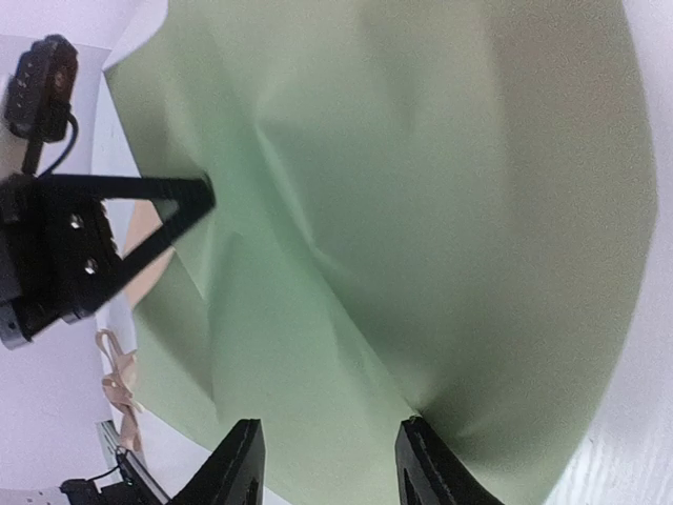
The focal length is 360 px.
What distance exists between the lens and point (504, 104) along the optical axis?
10.8cm

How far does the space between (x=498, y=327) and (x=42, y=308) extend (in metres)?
0.182

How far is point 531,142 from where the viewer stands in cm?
10.3

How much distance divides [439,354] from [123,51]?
1.964ft

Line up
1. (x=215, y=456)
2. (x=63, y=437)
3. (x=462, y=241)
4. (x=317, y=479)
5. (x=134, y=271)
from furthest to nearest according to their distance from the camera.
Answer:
1. (x=63, y=437)
2. (x=317, y=479)
3. (x=134, y=271)
4. (x=462, y=241)
5. (x=215, y=456)

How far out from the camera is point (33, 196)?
0.117 m

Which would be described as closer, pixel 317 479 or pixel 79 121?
pixel 317 479

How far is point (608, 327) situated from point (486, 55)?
10.2 centimetres

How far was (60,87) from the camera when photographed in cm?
13.8

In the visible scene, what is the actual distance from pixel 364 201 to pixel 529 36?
9.2 cm

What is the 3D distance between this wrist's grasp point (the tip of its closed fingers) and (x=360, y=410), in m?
0.059

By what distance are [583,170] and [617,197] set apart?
0.014 m

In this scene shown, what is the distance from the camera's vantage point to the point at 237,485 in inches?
2.78

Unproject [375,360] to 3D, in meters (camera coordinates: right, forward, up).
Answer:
(0.019, 0.144, -0.044)

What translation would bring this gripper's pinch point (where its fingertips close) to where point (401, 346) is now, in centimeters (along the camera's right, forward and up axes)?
(2.6, 4.4, 1.4)

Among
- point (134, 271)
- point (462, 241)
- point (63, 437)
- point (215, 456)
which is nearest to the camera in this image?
point (215, 456)

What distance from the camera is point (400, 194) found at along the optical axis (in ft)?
0.449

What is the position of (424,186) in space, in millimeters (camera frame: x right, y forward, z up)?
(36, 131, 25)

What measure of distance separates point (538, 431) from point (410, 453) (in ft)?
0.187

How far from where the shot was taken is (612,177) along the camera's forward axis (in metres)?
0.086

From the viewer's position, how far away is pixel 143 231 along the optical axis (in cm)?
34.1

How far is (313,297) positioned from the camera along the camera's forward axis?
162 millimetres

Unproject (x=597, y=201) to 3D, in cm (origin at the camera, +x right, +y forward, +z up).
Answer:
(8.3, 9.0, 1.6)

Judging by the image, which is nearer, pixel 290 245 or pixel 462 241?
pixel 462 241

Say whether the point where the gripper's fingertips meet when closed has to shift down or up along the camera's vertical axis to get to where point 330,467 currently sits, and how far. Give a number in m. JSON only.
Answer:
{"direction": "down", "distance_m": 0.057}

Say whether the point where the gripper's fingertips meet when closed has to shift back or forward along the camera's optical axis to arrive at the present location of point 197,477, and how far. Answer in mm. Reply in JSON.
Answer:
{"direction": "back", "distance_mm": 31}
